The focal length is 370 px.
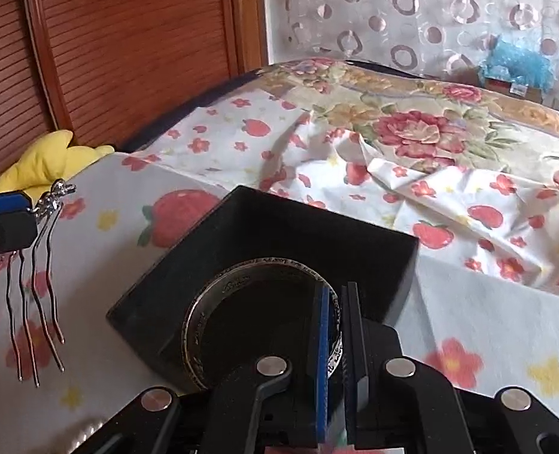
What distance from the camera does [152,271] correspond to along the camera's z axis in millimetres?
203

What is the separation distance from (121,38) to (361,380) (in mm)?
1061

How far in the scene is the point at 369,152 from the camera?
0.85 meters

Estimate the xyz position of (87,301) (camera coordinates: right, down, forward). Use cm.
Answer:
(-15.5, 6.0, 26.4)

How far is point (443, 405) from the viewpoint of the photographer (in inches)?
2.45

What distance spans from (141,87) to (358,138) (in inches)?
25.56

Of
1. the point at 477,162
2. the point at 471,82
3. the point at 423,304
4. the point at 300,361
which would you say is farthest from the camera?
the point at 471,82

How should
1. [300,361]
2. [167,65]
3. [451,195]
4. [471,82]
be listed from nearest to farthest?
[300,361] < [451,195] < [167,65] < [471,82]

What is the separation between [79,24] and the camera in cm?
72.9

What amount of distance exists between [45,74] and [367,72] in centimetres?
108.5

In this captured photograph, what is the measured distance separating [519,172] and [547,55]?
46.26 inches

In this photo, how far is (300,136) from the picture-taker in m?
0.92

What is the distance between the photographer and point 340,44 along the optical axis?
1.95 m

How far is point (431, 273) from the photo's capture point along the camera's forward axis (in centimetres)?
24.5

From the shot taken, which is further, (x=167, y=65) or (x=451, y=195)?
(x=167, y=65)

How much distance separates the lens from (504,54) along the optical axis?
1453 millimetres

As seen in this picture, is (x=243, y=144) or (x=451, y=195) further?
(x=243, y=144)

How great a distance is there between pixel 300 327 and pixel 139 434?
0.05 m

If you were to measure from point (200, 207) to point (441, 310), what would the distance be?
8.77 inches

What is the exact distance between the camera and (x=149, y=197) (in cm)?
35.7

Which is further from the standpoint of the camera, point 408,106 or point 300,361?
point 408,106

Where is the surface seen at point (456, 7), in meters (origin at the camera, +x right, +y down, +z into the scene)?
(0.865, -1.114, 1.463)

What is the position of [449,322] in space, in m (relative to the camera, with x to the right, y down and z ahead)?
(0.107, 0.063, 0.213)
